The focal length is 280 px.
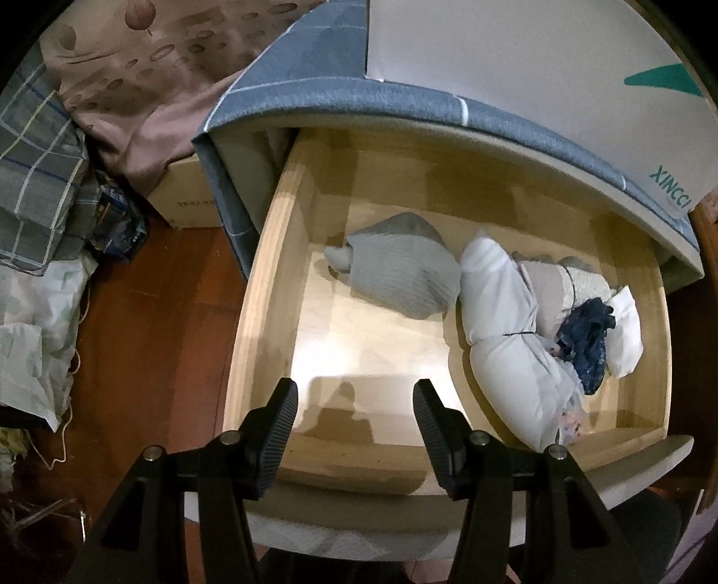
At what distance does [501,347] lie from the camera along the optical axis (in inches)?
6.78

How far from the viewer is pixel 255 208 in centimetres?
19.7

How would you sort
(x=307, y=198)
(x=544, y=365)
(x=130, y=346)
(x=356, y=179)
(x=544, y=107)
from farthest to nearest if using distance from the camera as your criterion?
1. (x=130, y=346)
2. (x=356, y=179)
3. (x=307, y=198)
4. (x=544, y=365)
5. (x=544, y=107)

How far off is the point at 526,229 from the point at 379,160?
6.90 inches

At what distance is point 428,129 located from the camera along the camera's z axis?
0.11 metres

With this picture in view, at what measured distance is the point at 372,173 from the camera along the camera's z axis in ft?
0.88

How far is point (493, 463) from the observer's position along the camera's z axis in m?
0.06

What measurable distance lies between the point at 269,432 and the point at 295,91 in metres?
0.14

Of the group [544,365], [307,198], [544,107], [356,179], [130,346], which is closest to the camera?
[544,107]

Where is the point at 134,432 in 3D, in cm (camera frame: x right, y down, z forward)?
(-52.9, 32.2, 42.9)

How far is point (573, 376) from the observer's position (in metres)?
0.17

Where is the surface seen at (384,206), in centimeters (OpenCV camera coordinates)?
(2.4, -8.1, 25.4)

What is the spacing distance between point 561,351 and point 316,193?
25.5 cm

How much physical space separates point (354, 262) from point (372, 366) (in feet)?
0.26

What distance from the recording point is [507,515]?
40 millimetres

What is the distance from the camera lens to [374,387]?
0.20 meters

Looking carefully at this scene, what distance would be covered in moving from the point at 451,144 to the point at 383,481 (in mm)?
172

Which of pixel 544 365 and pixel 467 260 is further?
pixel 467 260

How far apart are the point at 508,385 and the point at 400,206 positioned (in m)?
0.18

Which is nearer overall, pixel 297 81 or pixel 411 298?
pixel 297 81

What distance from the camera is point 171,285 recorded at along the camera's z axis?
550 mm

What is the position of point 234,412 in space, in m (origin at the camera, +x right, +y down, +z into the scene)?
(-0.064, 0.061, 0.123)

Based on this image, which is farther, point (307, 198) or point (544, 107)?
point (307, 198)
